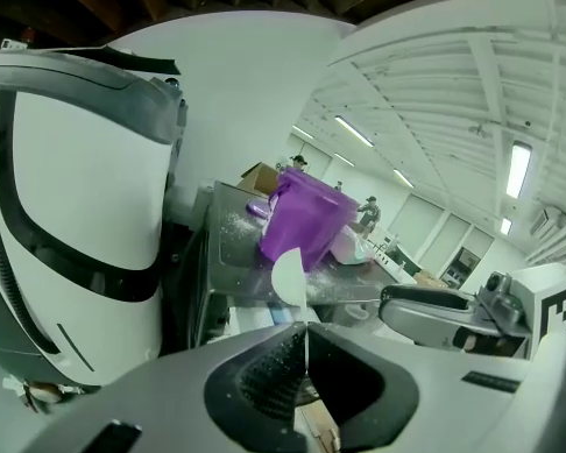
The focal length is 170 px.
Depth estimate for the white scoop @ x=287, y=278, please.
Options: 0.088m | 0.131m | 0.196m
0.131m
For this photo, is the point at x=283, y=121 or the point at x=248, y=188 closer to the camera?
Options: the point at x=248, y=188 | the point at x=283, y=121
the point at x=248, y=188
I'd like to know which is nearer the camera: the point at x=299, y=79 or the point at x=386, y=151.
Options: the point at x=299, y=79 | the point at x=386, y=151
the point at x=299, y=79
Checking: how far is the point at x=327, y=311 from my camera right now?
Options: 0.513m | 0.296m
0.296m
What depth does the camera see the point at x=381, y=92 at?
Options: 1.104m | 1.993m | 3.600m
1.993m
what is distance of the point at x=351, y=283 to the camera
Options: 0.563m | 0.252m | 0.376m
0.376m
